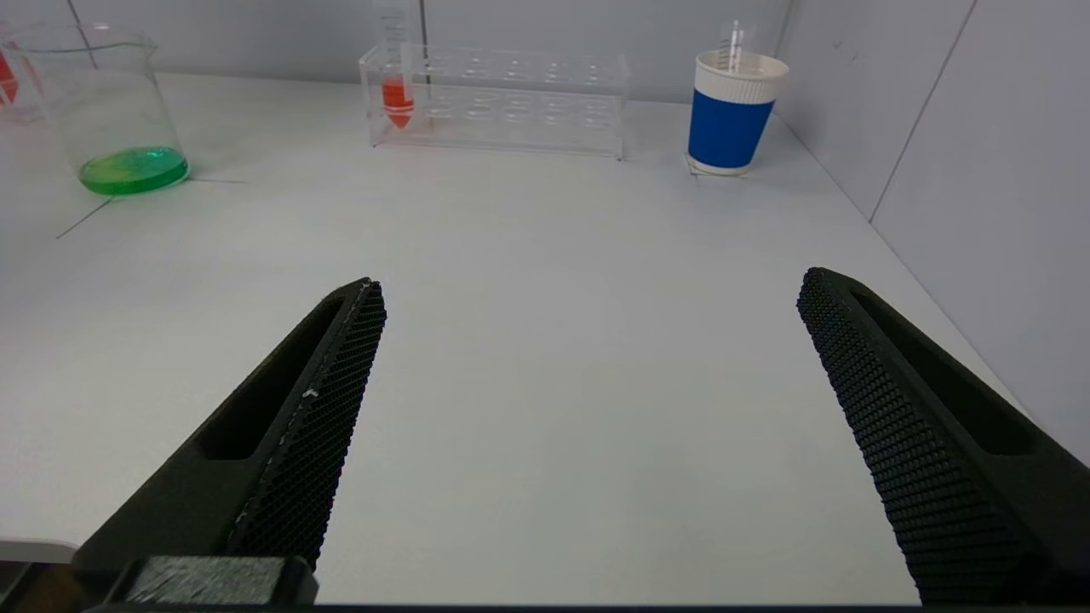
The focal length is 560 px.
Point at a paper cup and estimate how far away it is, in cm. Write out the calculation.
Pixel: (736, 94)
Opposite edges: (692, 109), (768, 117)
Span in pixels = sqrt((768 - 692)^2 + (117 - 109)^2) = 76 px
Actual span: about 6.3 cm
Depth = focal length * actual span / span in pixels = 560 * 6.3 / 76 = 46.4 cm
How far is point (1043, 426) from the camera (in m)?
0.288
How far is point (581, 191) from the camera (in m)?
0.462
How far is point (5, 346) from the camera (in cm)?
29.2
